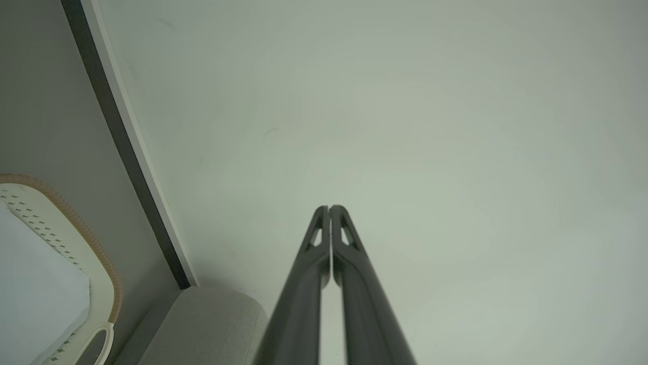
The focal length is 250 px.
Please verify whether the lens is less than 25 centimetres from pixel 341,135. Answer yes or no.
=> no
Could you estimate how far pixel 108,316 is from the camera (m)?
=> The camera is 0.41 metres from pixel 108,316.
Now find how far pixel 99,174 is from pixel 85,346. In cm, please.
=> Roughly 35 centimetres in a straight line.
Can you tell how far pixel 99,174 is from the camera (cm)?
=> Depth: 53 centimetres.
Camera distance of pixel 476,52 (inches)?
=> Somewhere near 18 inches.
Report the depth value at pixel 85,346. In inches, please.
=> Roughly 15 inches.
